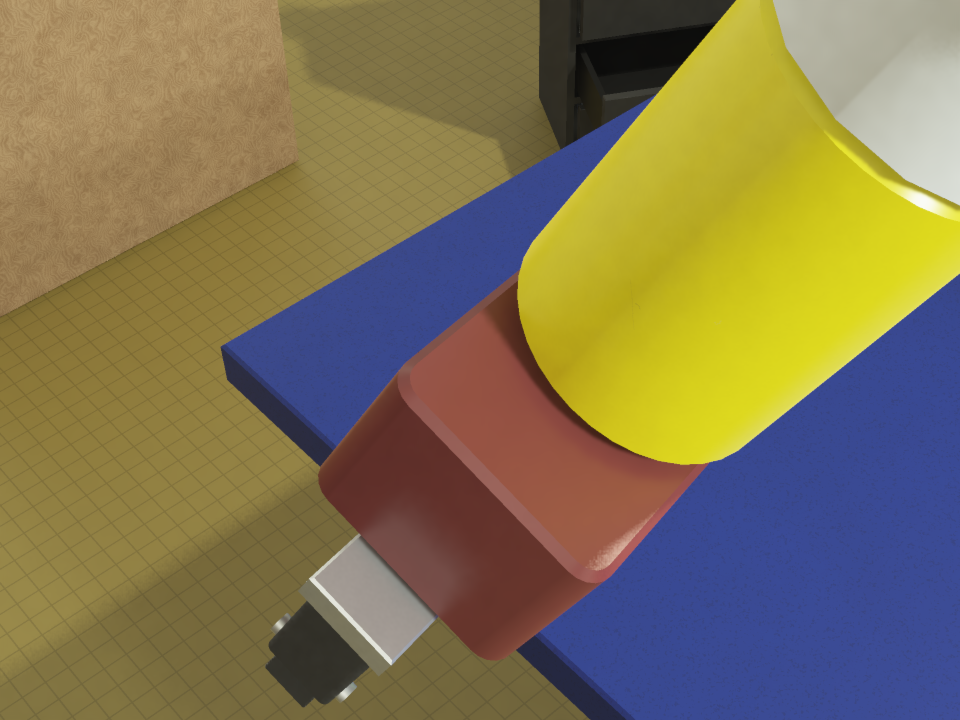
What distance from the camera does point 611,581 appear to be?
0.692 m

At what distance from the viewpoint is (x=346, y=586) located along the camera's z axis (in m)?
0.244

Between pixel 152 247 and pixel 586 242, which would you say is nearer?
pixel 586 242

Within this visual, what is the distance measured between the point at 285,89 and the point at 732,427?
181.4 cm

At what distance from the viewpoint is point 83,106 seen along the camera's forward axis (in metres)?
1.777

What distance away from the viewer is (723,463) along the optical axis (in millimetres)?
740

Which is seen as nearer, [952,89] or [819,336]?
[952,89]

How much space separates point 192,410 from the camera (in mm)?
1752

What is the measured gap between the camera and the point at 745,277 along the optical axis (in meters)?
0.203

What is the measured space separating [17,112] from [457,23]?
31.50 inches

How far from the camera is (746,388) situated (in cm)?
22.0

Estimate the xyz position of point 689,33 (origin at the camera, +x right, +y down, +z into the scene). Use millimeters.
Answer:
(278, -433, 1998)

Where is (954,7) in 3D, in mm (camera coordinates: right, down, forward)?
(53, -39, 167)

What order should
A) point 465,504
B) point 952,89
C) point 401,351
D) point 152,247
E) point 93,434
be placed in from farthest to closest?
1. point 152,247
2. point 93,434
3. point 401,351
4. point 465,504
5. point 952,89

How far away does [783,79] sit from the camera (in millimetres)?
187

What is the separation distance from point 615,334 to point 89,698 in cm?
136.9

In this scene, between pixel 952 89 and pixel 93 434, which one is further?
pixel 93 434

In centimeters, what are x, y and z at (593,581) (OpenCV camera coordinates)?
(1.7, 3.3, 22.4)

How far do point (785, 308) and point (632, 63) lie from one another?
1857 millimetres

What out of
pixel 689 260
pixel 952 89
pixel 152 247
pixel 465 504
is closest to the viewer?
pixel 952 89

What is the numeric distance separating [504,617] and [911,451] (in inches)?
21.53

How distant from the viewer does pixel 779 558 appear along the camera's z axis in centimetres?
69.9
